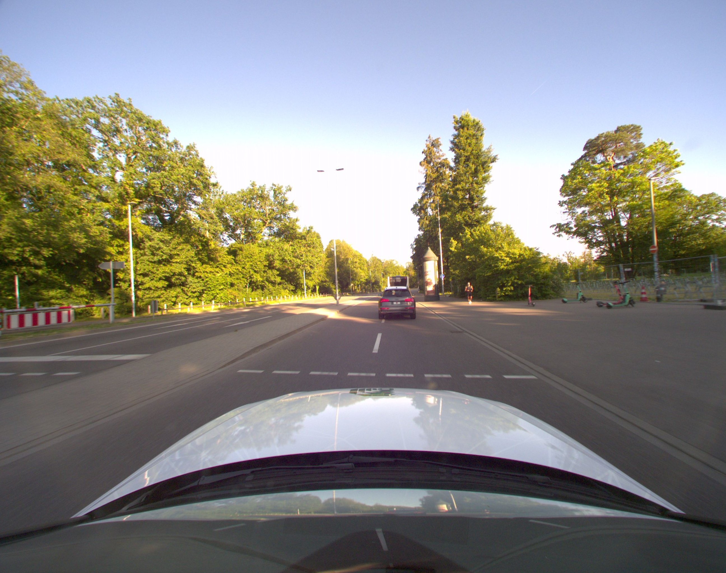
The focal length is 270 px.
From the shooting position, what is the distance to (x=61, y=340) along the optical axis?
34.9 feet

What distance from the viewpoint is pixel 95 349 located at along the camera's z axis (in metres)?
8.22

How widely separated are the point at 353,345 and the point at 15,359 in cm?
894

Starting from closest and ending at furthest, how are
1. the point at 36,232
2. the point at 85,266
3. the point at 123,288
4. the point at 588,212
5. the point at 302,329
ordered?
the point at 302,329 → the point at 36,232 → the point at 85,266 → the point at 123,288 → the point at 588,212

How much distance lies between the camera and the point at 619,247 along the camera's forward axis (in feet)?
122

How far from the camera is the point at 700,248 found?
51362 mm

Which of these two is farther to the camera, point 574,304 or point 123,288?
point 123,288

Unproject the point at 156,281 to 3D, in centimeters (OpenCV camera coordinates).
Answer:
(-2191, -39, 2807)

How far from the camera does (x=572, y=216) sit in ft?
133

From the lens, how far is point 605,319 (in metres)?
9.85

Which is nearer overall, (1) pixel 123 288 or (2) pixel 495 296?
(2) pixel 495 296

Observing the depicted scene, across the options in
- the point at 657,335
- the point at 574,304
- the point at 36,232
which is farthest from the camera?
the point at 36,232

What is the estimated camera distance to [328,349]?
7114 mm

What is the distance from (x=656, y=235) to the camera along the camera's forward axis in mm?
32793

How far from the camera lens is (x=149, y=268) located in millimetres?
26559

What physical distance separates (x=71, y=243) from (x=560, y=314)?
31.2 meters

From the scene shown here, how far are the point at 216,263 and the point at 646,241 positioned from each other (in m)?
55.9

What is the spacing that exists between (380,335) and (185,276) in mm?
36281

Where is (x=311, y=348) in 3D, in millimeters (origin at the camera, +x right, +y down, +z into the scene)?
(-1519, 1676, 7287)

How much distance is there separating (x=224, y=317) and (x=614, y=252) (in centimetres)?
4644

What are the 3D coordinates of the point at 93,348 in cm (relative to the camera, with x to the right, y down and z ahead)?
(-854, 195, 845)

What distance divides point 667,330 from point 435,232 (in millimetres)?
39283

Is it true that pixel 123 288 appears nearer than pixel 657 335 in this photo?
No
